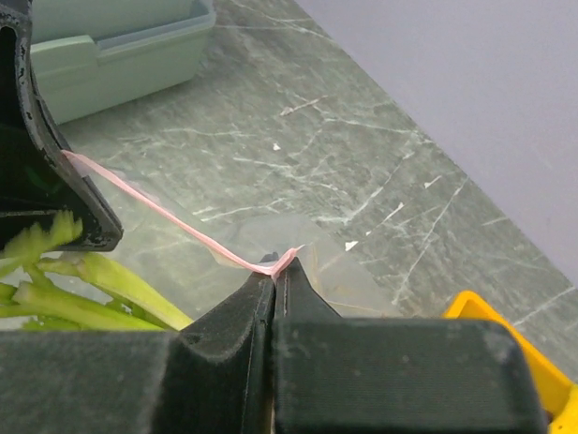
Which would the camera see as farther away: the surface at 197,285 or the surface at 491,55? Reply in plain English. Given the surface at 197,285 and the surface at 491,55, the farther one from the lens is the surface at 491,55.
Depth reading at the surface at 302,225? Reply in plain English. The distance between the lens and the surface at 302,225 is 54.3 centimeters.
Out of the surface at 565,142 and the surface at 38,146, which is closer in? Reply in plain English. Of the surface at 565,142 and the surface at 38,146, the camera is closer to the surface at 38,146.
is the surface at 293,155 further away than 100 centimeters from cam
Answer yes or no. No
